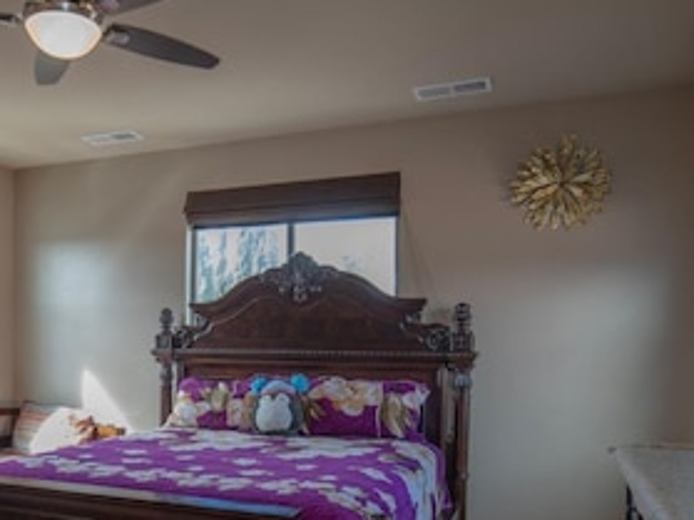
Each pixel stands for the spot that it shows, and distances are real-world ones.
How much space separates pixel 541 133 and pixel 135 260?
9.01 feet

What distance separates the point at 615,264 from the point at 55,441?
11.9 feet

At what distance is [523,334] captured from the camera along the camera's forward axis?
4619mm

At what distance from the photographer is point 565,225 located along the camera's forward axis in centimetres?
461

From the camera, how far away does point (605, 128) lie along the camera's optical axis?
15.2 ft

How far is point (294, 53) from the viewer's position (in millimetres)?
3728

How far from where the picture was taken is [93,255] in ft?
17.6

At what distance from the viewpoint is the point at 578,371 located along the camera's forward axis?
14.9ft

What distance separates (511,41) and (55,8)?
2197 mm

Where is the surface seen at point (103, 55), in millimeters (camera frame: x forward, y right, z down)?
(3578, -1194, -998)

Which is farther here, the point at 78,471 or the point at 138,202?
the point at 138,202

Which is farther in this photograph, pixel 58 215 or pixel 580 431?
pixel 58 215

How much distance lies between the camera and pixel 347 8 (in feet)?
10.8

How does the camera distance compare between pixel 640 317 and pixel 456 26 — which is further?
pixel 640 317

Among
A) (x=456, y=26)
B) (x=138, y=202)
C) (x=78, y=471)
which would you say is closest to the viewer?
(x=78, y=471)

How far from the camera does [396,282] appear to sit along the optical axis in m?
4.80

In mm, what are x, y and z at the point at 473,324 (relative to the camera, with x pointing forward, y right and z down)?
(4672, 714, 401)

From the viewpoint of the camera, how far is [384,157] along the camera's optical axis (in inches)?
193

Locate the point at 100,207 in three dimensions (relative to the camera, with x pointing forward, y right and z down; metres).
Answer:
(5.40, -1.85, -0.40)

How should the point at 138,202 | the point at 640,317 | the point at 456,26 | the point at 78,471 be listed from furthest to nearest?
the point at 138,202 > the point at 640,317 > the point at 456,26 > the point at 78,471

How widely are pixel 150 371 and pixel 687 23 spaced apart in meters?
3.62

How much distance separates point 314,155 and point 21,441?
2.91 m

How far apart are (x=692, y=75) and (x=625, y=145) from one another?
1.42 feet
